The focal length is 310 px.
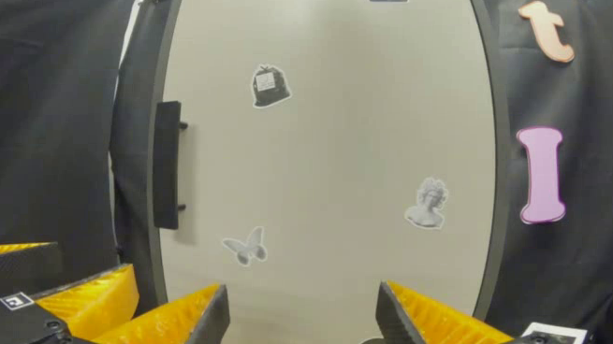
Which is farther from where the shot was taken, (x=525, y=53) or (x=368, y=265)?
(x=525, y=53)

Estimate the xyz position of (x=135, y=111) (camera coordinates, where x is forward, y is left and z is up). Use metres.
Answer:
(0.781, 0.516, 0.208)

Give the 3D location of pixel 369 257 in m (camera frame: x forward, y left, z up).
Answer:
(0.266, -0.059, -0.091)

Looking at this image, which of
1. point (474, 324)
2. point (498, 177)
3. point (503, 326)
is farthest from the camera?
point (503, 326)

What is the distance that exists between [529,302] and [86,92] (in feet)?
4.811

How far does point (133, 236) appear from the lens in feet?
2.477

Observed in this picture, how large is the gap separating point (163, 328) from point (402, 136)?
0.808 ft

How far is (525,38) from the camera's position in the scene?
0.650 meters

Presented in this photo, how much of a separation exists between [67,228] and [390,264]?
0.781 m

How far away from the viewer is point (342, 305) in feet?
0.886

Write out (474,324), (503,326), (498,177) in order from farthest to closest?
(503,326), (498,177), (474,324)

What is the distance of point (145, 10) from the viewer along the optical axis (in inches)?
31.31

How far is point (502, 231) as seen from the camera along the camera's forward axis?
0.240 metres

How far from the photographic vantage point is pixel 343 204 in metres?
0.273

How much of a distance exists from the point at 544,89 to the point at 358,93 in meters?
0.762

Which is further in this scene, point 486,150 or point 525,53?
point 525,53

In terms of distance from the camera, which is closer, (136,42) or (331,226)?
(331,226)

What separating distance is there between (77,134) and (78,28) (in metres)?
0.391

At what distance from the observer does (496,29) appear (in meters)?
0.687

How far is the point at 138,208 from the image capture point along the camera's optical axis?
763 millimetres

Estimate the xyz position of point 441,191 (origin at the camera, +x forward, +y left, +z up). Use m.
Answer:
(0.253, -0.123, -0.020)

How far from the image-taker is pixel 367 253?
26.6 centimetres

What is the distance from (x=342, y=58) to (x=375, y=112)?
0.071m
